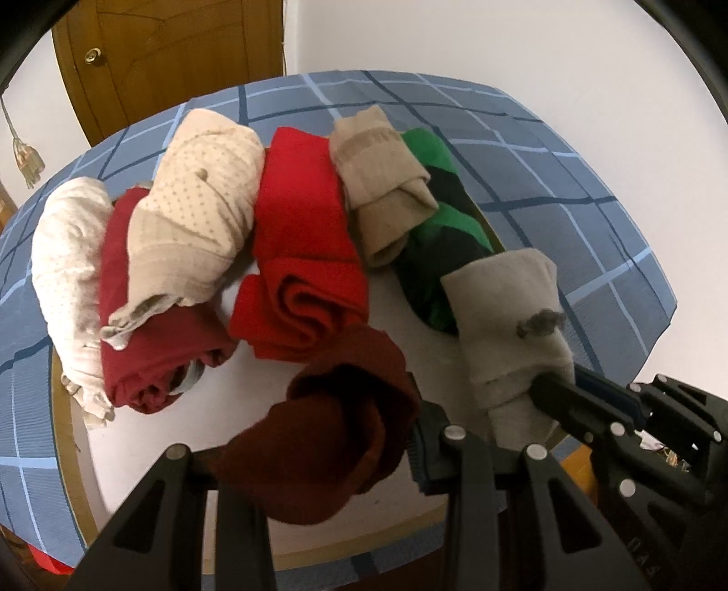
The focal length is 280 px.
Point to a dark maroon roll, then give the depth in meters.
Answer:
[336, 428], 0.071 meters

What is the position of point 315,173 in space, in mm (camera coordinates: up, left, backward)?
(77, 23, -141)

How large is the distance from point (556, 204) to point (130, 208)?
0.39m

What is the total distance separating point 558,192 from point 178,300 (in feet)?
1.24

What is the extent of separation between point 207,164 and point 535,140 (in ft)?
1.47

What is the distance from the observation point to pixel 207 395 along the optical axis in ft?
0.43

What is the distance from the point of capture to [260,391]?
0.14 m

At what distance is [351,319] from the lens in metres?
0.12

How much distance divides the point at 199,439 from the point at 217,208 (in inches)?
4.62

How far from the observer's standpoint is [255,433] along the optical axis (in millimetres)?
58

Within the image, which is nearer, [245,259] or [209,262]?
[209,262]

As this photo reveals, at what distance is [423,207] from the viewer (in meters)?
0.14

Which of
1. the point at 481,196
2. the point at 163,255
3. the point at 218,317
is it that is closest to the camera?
the point at 163,255

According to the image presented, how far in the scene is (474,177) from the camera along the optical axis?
0.23m

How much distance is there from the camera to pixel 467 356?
0.12m

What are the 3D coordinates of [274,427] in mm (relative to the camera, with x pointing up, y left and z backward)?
(-28, 20, -61)

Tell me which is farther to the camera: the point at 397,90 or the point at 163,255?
the point at 397,90

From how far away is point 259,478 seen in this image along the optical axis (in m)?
0.05
